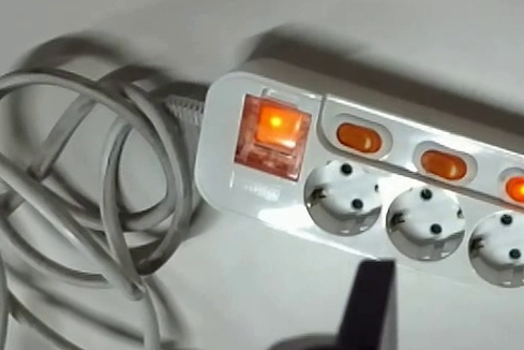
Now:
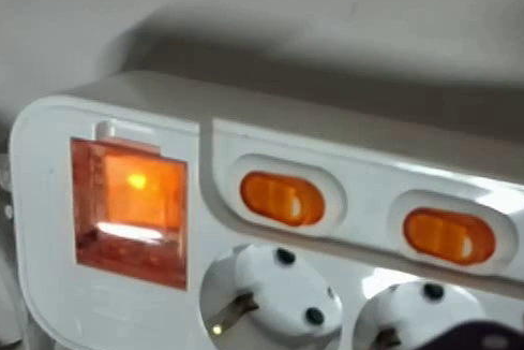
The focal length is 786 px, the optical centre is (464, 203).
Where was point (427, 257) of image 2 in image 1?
[431, 174]
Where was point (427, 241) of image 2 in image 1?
[432, 166]
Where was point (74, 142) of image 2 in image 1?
[247, 96]
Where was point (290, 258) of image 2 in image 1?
[349, 170]
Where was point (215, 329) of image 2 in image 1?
[308, 204]
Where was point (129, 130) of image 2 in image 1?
[279, 94]
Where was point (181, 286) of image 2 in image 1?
[294, 179]
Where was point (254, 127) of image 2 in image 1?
[347, 100]
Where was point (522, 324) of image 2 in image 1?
[474, 212]
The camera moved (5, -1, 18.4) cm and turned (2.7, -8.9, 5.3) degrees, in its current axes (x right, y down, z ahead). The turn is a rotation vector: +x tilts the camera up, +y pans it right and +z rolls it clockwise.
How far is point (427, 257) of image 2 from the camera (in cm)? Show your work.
In image 1: (431, 174)
Lens distortion: small
With the camera's turn undone = (431, 174) rotated by (-2.7, 8.9, -5.3) degrees = (552, 209)
Disparity in x = 552 - 427 = 125 px
Pixels from centre = 552 - 464 = 88 px
Depth = (focal length * move right - pixels from centre * move ahead) / disparity = (786 * 5 - 88 * 18.4) / 125 = (3930 - 1619.2) / 125 = 2310.8 / 125 = 18.5 cm
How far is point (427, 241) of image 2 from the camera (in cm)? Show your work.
In image 1: (432, 166)
Lens distortion: small
With the camera's turn undone = (432, 166) rotated by (-2.7, 8.9, -5.3) degrees = (553, 200)
Disparity in x = 553 - 427 = 126 px
Pixels from centre = 553 - 464 = 89 px
Depth = (focal length * move right - pixels from centre * move ahead) / disparity = (786 * 5 - 89 * 18.4) / 126 = (3930 - 1637.6) / 126 = 2292.4 / 126 = 18.2 cm
